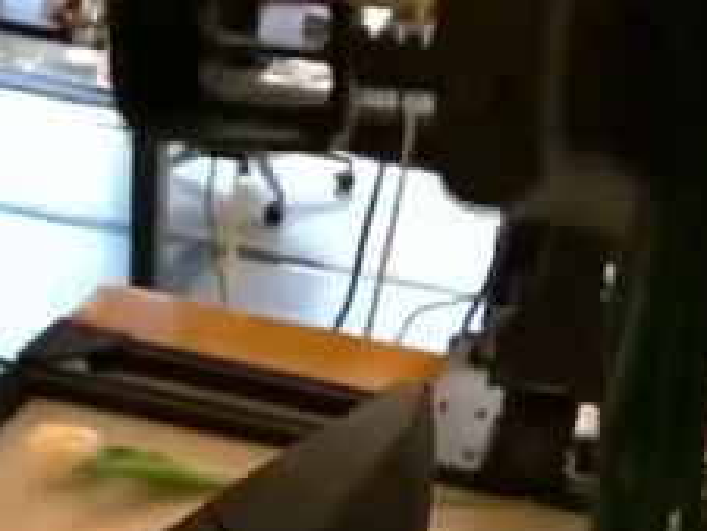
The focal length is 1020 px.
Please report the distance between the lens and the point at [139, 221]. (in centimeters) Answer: 270.5 cm.
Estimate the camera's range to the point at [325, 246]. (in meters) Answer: 3.050 m.
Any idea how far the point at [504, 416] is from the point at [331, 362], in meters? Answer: 0.171 m.
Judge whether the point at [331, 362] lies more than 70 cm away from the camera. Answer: Yes.
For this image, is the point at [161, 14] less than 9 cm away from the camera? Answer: No.
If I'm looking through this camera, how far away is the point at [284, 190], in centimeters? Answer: 341.4 cm.
